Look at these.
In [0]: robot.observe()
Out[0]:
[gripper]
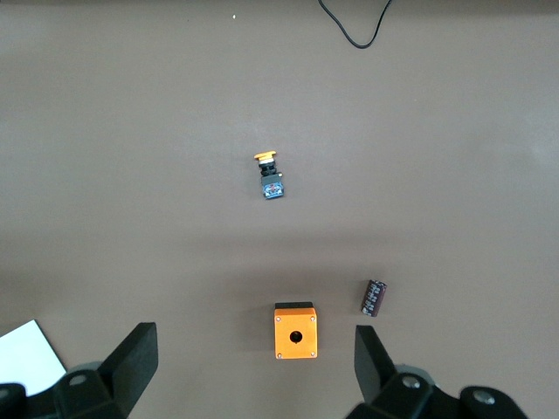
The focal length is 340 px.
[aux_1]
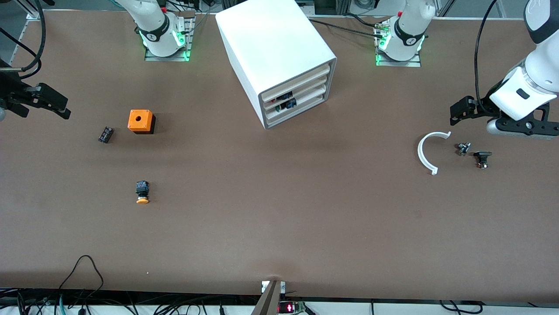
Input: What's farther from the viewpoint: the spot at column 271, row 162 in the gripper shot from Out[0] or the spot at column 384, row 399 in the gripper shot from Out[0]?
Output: the spot at column 271, row 162 in the gripper shot from Out[0]
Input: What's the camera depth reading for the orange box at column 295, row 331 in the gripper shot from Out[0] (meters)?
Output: 0.59 m
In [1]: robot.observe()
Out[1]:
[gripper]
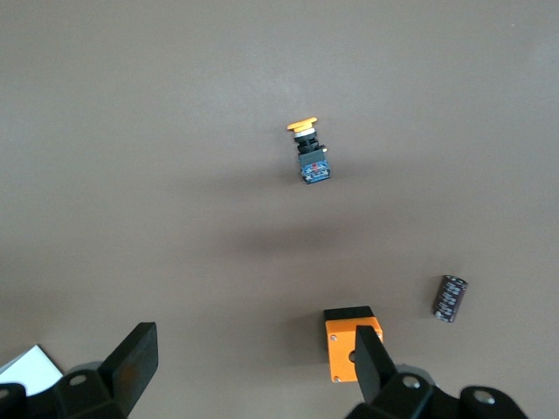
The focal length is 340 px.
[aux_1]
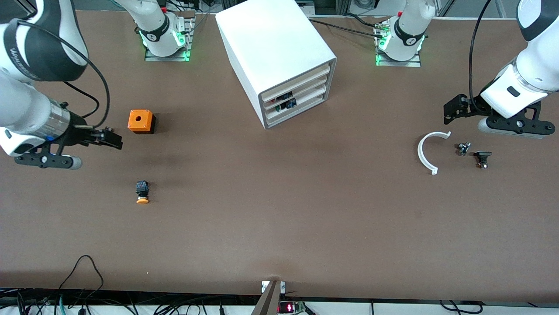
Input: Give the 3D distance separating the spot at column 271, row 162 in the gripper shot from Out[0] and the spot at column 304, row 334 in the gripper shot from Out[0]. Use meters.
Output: 0.30 m
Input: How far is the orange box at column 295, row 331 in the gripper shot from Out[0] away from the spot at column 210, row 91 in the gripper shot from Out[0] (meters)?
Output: 0.45 m
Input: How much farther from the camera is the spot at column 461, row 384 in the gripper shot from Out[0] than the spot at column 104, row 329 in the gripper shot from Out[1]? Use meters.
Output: 0.14 m
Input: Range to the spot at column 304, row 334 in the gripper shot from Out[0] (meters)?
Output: 0.58 m
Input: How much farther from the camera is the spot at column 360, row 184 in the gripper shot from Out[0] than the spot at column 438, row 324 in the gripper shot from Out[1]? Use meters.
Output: 0.10 m
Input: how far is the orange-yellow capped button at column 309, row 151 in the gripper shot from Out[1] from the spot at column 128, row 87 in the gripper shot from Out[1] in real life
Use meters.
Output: 0.25 m
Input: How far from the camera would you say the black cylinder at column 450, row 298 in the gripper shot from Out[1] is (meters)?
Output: 0.48 m
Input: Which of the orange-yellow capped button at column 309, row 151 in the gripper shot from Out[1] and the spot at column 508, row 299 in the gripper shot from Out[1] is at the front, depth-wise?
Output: the orange-yellow capped button at column 309, row 151 in the gripper shot from Out[1]
